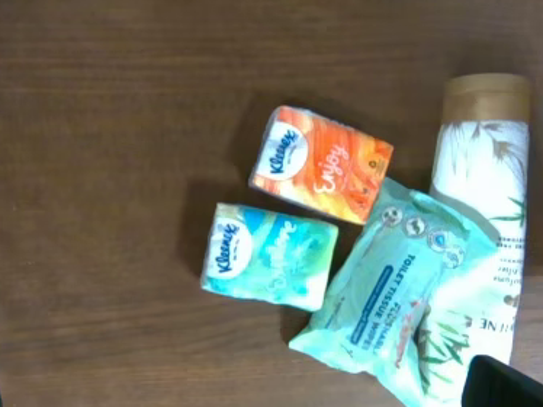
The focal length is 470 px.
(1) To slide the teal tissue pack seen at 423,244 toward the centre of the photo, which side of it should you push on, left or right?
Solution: right
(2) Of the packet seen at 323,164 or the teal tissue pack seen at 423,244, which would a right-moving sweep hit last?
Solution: the teal tissue pack
